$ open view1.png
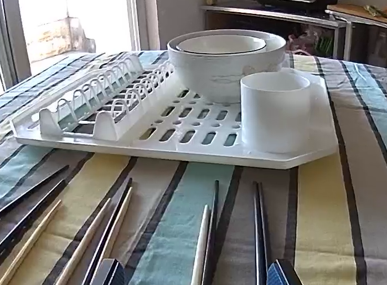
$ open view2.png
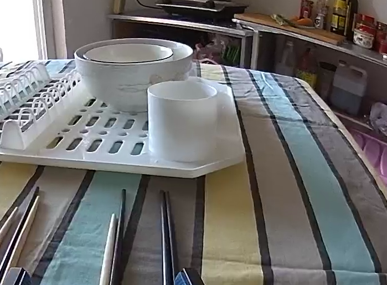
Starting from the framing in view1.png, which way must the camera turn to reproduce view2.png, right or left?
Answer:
Right.
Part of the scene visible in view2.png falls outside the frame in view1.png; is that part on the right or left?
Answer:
Right.
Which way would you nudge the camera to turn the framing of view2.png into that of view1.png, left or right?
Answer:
Left.
